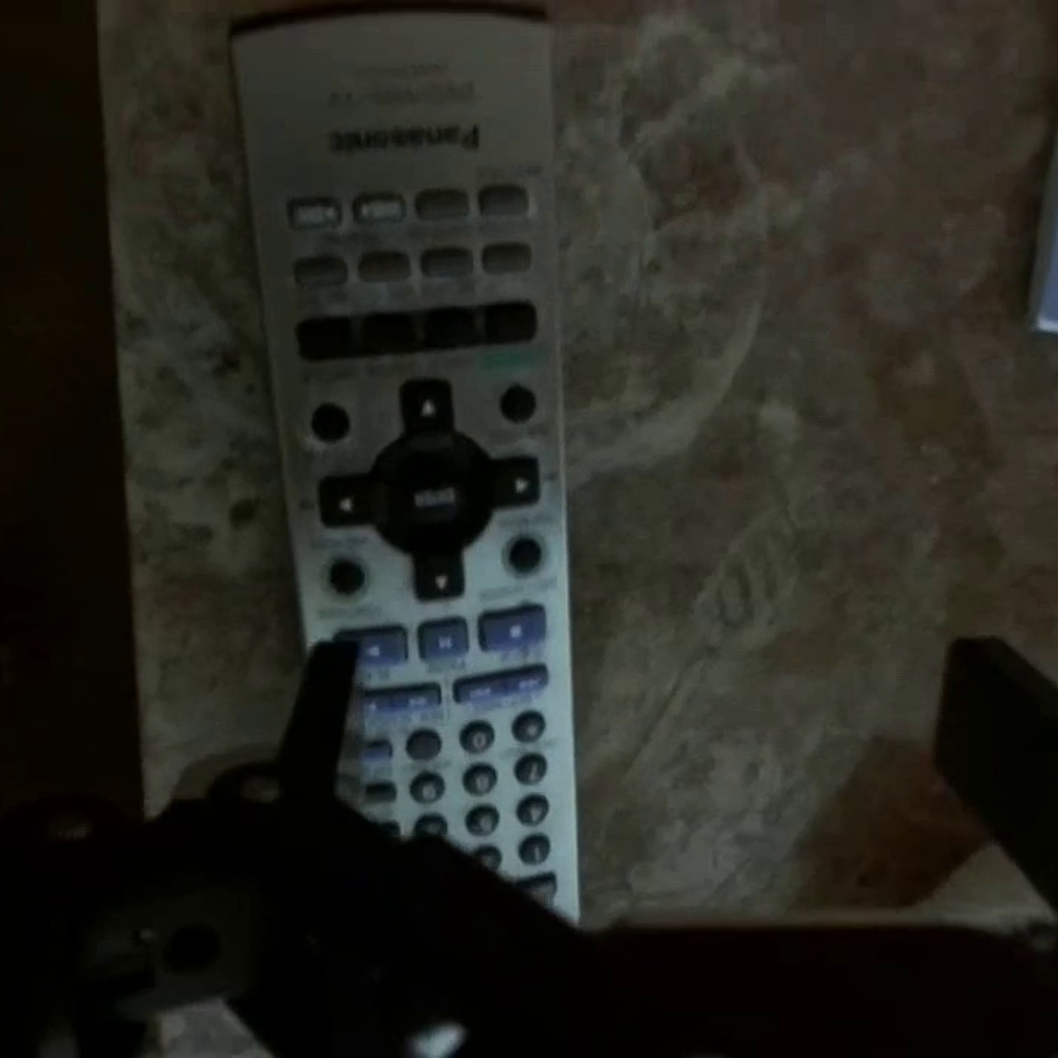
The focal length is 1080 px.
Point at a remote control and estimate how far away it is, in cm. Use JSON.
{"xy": [394, 97], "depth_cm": 15.6}
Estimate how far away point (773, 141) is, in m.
0.20
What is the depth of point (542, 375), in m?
0.18
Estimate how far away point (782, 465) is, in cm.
22.0
